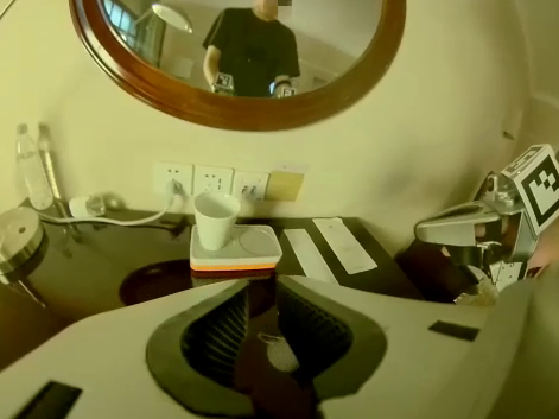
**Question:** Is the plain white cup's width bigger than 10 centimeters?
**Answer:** no

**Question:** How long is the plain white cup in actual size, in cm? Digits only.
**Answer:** 10.9

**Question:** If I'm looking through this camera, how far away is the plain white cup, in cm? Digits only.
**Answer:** 34.6

